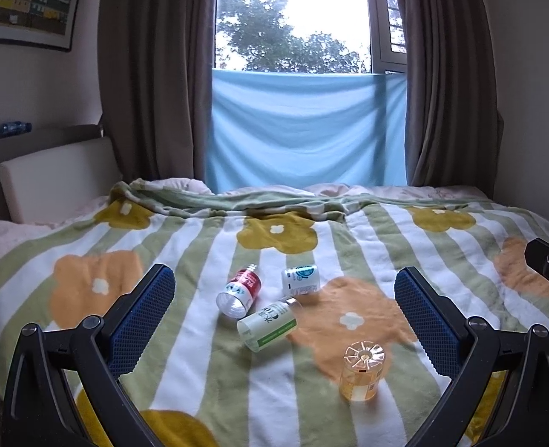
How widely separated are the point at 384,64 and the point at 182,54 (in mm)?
931

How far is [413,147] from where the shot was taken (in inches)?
43.05

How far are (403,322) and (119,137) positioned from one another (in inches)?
49.70

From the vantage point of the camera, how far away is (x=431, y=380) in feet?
1.046

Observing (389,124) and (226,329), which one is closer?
(226,329)

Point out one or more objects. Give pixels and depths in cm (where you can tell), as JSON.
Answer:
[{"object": "headboard cushion", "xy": [56, 182], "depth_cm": 73.8}, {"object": "flowered blanket", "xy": [184, 255], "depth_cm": 72.0}, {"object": "window", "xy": [299, 16]}, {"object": "clear orange-tinted plastic cup", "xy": [361, 374]}]

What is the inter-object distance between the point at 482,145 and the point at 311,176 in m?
0.937

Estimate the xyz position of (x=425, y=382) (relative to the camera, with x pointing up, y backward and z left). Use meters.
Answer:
(-0.269, -0.320, -0.240)

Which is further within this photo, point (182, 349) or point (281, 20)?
point (281, 20)

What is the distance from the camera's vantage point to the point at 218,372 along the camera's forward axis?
1.269 ft

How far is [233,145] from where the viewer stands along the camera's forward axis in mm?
1222

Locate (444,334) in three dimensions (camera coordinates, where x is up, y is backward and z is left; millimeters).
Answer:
(-40, -71, -57)

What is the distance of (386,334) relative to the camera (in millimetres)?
448

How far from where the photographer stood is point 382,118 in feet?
3.904

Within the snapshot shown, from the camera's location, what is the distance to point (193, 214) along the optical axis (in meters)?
0.915

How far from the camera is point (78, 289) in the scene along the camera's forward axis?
0.485 metres

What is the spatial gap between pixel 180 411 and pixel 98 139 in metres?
1.143

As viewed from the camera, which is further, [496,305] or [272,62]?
[272,62]
